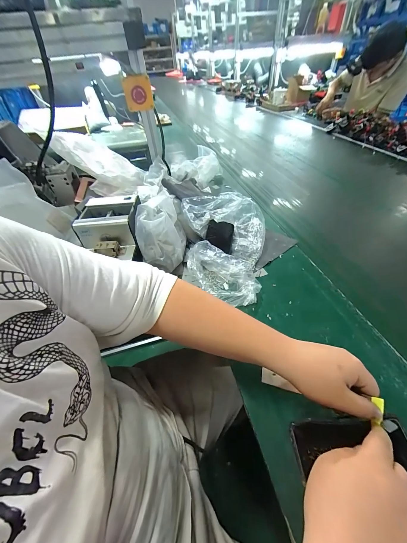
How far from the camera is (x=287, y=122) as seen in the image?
6.047ft

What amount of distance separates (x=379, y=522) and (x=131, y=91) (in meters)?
0.851

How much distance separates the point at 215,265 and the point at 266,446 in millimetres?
341

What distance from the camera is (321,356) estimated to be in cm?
27.1

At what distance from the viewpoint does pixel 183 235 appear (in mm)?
580

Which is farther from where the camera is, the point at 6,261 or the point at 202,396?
the point at 202,396

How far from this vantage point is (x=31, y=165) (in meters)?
0.562

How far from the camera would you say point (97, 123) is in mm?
1861

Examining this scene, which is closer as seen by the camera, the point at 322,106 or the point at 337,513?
the point at 337,513

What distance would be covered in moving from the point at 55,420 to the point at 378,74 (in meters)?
2.220

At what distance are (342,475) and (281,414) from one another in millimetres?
135

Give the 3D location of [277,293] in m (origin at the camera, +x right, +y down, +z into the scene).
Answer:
(0.169, 0.049, 0.490)

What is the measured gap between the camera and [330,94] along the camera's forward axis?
5.094 feet

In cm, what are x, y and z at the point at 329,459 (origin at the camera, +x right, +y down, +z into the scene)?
(12.4, 18.5, 21.1)

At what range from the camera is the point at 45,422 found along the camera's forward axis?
8.11 inches

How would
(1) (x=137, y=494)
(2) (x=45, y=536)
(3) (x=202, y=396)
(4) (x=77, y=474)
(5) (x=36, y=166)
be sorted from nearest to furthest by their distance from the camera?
1. (2) (x=45, y=536)
2. (4) (x=77, y=474)
3. (1) (x=137, y=494)
4. (3) (x=202, y=396)
5. (5) (x=36, y=166)

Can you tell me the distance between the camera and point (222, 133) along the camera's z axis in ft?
5.885

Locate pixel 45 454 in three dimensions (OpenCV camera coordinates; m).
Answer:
(-0.144, 0.167, 0.196)

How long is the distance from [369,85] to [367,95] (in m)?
0.075

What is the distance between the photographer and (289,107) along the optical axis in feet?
6.425

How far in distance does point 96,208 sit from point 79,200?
8.3 centimetres

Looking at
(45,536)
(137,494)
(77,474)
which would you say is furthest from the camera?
(137,494)

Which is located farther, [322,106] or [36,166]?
[322,106]
